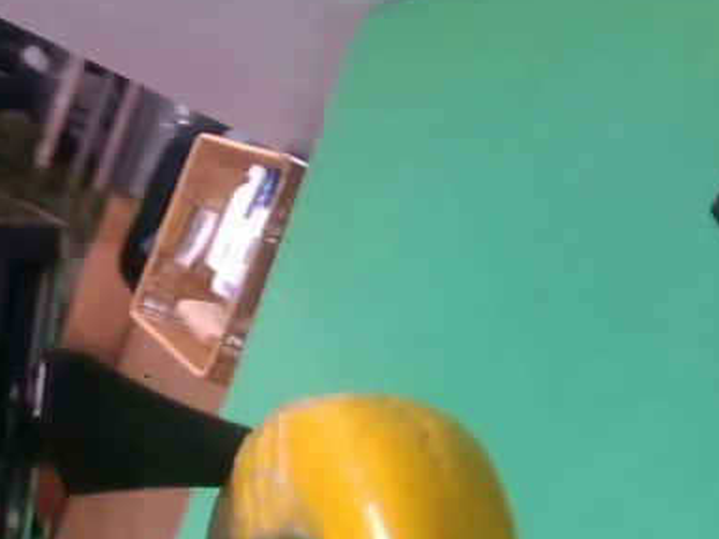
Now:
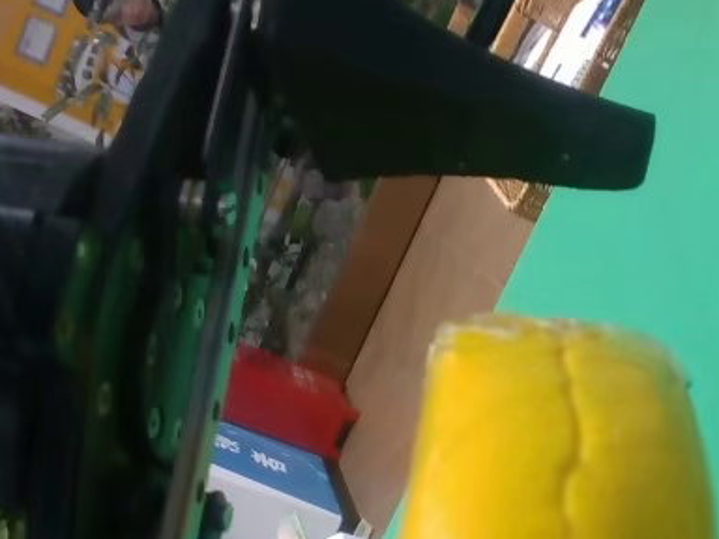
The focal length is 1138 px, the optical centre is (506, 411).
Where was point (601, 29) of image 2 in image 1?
[264, 209]
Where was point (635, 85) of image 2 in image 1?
[303, 254]
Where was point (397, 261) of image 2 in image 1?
hidden
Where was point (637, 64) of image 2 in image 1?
[302, 237]
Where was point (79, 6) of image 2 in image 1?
out of view
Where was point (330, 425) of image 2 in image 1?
out of view
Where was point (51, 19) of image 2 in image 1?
out of view
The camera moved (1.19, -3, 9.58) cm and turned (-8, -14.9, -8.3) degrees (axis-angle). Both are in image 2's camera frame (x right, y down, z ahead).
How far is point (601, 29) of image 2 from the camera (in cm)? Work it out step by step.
Same point in image 1: (264, 209)
Lens distortion: small
Corrected for the turn = (264, 209) rotated by (8, 14.9, 8.3) degrees = (604, 32)
Disparity in x = 604 - 601 = 3 px, too small to triangulate
Depth by eye ≈ 132.2 cm
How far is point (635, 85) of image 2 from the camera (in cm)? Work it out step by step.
Same point in image 1: (303, 254)
Lens distortion: small
Corrected for the turn = (303, 254) rotated by (8, 14.9, 8.3) degrees = (636, 83)
Disparity in y = 83 - 85 = -2 px, too small to triangulate
Depth by eye ≈ 63.5 cm
